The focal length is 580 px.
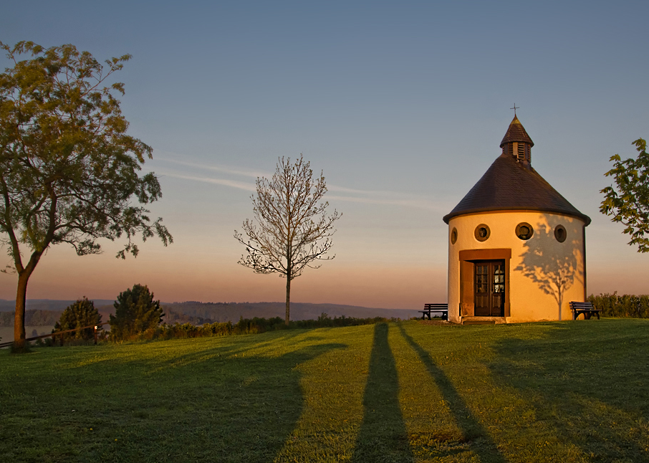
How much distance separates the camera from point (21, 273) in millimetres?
18182

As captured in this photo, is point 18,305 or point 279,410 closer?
point 279,410

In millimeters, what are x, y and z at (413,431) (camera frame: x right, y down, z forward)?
(1140, 2542, 7427)

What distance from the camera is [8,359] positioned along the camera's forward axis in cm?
1607

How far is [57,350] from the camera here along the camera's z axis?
61.4ft

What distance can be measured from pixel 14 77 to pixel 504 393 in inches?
628

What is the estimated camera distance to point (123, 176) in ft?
60.8

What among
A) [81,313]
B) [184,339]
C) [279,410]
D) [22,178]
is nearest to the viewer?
[279,410]

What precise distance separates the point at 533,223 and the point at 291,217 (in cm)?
1299

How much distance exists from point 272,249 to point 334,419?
22878mm

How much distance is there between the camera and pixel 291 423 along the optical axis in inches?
317

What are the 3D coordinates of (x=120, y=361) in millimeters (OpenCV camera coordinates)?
(-5047, 3224, 14698)

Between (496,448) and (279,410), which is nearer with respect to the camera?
(496,448)

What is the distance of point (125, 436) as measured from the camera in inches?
293

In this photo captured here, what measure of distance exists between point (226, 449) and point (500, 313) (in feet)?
61.0

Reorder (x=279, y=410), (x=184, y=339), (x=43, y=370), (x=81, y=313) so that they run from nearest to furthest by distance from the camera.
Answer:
(x=279, y=410), (x=43, y=370), (x=184, y=339), (x=81, y=313)

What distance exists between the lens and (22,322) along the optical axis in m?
18.0

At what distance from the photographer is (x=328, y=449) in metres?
6.77

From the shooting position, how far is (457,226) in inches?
966

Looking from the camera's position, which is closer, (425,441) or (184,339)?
(425,441)

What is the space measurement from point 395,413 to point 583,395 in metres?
2.89

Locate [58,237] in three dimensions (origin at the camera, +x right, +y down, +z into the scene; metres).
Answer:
(-8.10, 0.18, 18.06)

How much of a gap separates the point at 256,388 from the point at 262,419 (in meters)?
2.44
